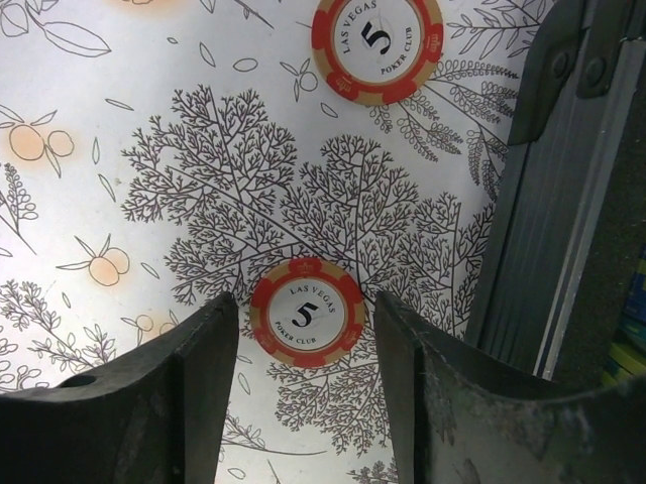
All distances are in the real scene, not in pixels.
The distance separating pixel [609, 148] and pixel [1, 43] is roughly 16.8 cm.
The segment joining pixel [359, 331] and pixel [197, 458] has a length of 7.4 cm.
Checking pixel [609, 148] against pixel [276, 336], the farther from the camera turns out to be pixel [276, 336].
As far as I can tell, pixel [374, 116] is 14.0 cm from the camera.
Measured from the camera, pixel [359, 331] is 15.5 cm away.
